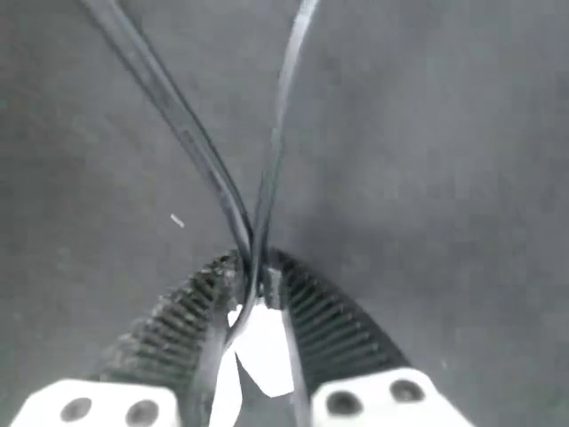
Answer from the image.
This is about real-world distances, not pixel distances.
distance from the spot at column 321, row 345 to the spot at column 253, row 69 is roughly 8.6 cm
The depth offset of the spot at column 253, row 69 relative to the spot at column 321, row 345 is 3.9 cm.
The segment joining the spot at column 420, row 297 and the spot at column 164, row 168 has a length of 11.2 cm.
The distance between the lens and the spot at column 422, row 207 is 14.9 cm.
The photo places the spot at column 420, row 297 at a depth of 16.4 cm.
